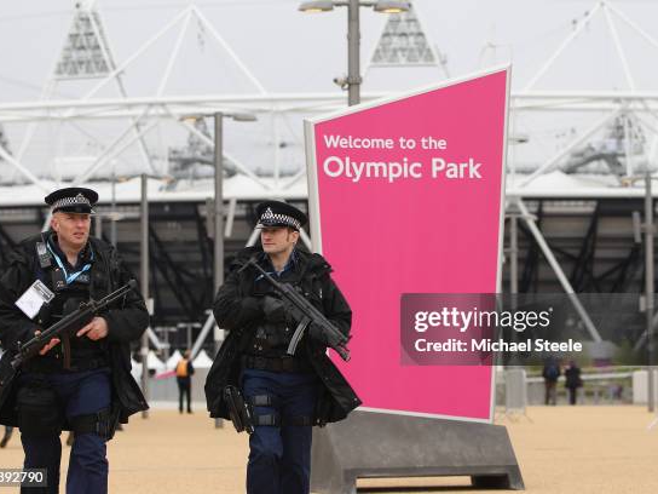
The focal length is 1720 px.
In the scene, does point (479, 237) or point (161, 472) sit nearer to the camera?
point (479, 237)

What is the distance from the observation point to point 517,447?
74.4ft

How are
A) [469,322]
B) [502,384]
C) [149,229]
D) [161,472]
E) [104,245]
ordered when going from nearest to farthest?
[104,245] < [469,322] < [161,472] < [502,384] < [149,229]

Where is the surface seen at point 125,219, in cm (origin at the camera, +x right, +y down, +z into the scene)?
(-866, -116, 7327)

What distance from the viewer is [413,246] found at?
1392cm

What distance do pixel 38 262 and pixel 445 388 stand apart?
19.7ft

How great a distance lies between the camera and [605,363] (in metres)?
14.0

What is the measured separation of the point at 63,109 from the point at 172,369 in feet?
49.9

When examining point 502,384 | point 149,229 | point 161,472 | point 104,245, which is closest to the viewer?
point 104,245

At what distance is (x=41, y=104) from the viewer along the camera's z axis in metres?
68.1

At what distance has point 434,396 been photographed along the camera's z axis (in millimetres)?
13818

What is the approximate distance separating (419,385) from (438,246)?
1152 millimetres

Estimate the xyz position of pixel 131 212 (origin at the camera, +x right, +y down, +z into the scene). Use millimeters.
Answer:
(-8257, -1439, 72023)

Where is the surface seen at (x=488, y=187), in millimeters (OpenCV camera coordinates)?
(1304, -491, 14137)

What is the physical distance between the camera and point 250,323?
8821 mm

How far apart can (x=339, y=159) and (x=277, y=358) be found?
16.6ft

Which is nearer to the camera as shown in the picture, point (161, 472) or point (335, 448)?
point (335, 448)

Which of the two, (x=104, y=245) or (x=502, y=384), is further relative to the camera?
(x=502, y=384)

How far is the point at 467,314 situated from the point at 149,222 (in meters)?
58.9

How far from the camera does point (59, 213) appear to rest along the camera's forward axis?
8.43m

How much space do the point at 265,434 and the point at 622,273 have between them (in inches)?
2690

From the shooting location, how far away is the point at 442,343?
13.0 metres

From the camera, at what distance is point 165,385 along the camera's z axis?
52.7 meters
